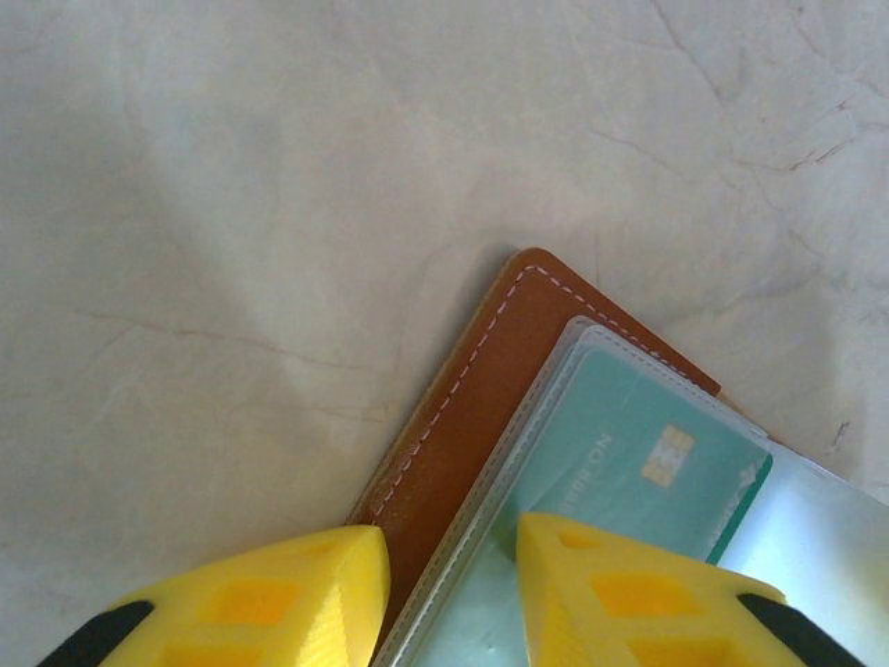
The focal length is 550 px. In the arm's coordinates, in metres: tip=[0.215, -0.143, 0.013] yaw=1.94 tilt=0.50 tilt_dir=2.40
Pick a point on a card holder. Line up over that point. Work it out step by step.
Card holder: at (466, 417)
Going straight down, the gripper lands at: (441, 541)
Error right in the image ≈ 0.005 m
Error up in the image ≈ 0.022 m
Image right, in the arm's axes = (cos(yaw), sin(yaw)) = (cos(1.94), sin(1.94)) = (-0.361, 0.933)
Image up, in the arm's axes = (-sin(yaw), cos(yaw)) = (-0.933, -0.361)
Move = error right × image right + error up × image up = 0.005 × (-0.361, 0.933) + 0.022 × (-0.933, -0.361) = (-0.022, -0.003) m
New position = tip + move = (0.215, -0.143) + (-0.022, -0.003) = (0.193, -0.146) m
Length of the move = √((-0.022)² + (-0.003)²) = 0.022 m
Lined up before the move (within 0.02 m)? 0.022 ≥ 0.02, so no
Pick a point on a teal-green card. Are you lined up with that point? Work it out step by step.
Teal-green card: at (632, 453)
Going straight down, the gripper lands at: (441, 541)
Error right in the image ≈ 0.036 m
Error up in the image ≈ 0.012 m
Image right, in the arm's axes = (cos(yaw), sin(yaw)) = (cos(1.94), sin(1.94)) = (-0.361, 0.933)
Image up, in the arm's axes = (-sin(yaw), cos(yaw)) = (-0.933, -0.361)
Move = error right × image right + error up × image up = 0.036 × (-0.361, 0.933) + 0.012 × (-0.933, -0.361) = (-0.024, 0.029) m
New position = tip + move = (0.215, -0.143) + (-0.024, 0.029) = (0.191, -0.114) m
Length of the move = √((-0.024)² + 0.029²) = 0.038 m
Lined up (within 0.02 m)? 0.038 ≥ 0.02, so no
